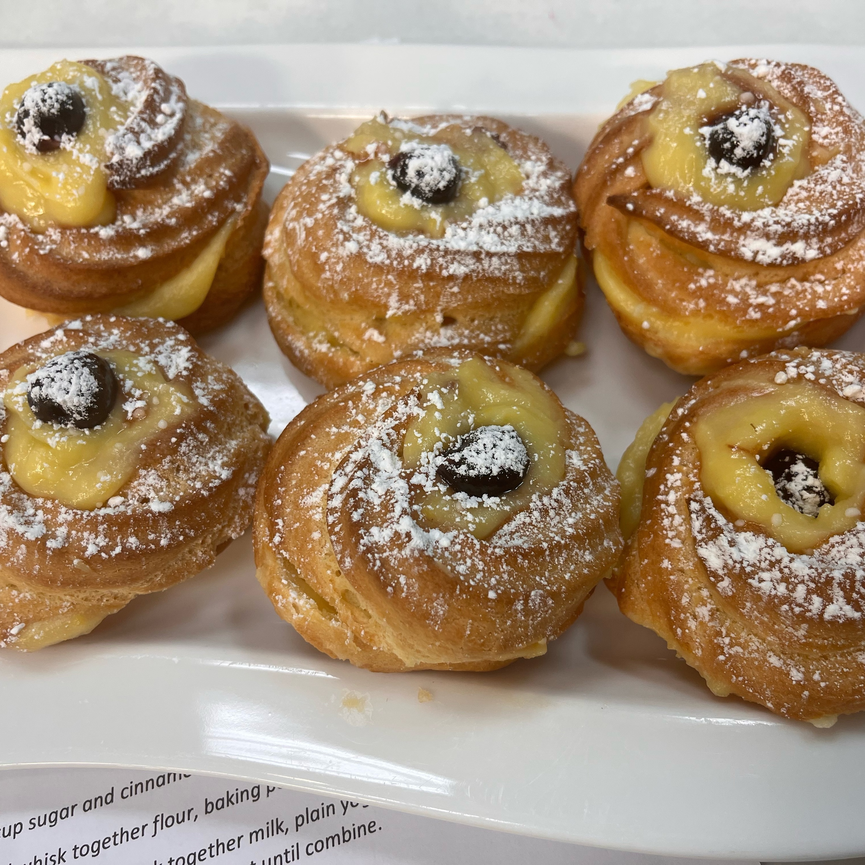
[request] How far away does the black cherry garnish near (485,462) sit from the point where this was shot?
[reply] 0.205 metres.
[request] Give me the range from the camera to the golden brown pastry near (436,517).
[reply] 0.207 metres.
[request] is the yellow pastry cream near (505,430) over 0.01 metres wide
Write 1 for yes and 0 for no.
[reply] 1
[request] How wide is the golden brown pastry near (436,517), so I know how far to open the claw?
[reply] 0.078 metres.
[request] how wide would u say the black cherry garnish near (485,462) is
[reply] 0.019 metres.
